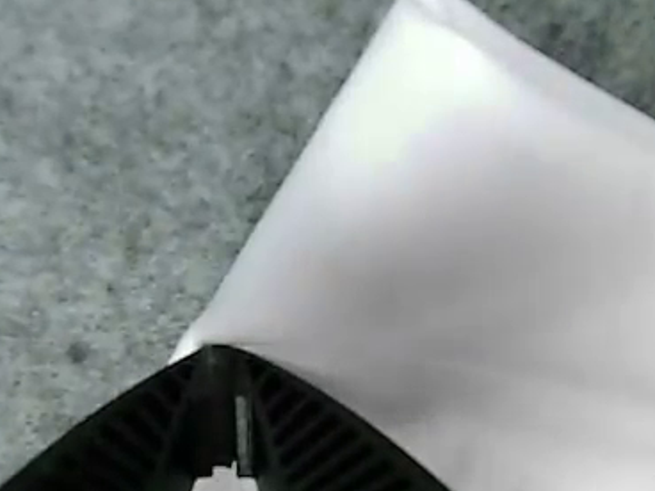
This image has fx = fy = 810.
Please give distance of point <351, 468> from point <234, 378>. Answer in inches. 1 inch
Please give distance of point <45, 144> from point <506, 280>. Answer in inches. 3 inches
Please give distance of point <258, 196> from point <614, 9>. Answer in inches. 2 inches
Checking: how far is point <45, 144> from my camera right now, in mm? 112 millimetres
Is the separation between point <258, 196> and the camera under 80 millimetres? No
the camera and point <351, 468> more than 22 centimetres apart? No
